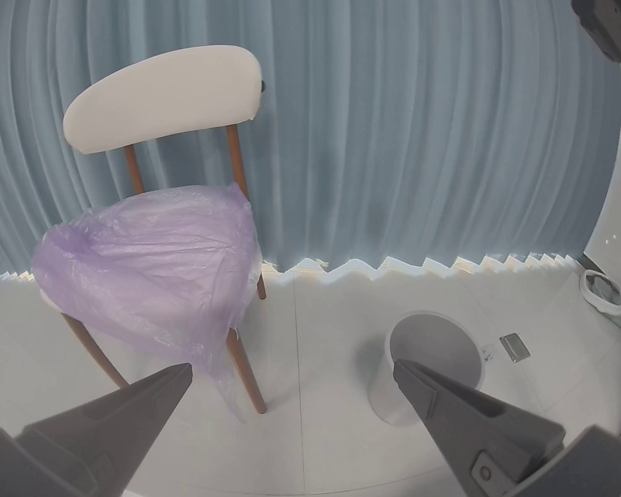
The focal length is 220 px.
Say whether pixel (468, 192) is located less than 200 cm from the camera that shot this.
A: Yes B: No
A
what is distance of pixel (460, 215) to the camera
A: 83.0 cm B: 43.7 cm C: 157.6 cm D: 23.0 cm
A
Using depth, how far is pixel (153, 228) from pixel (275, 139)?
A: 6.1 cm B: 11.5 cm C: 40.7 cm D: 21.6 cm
C
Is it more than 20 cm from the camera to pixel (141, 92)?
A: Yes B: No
A
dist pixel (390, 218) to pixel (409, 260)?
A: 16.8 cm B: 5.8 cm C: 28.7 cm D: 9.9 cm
C
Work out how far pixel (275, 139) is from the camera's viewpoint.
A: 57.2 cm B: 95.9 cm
A
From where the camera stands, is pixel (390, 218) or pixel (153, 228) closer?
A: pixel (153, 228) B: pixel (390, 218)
A
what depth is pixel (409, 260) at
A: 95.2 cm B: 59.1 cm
A
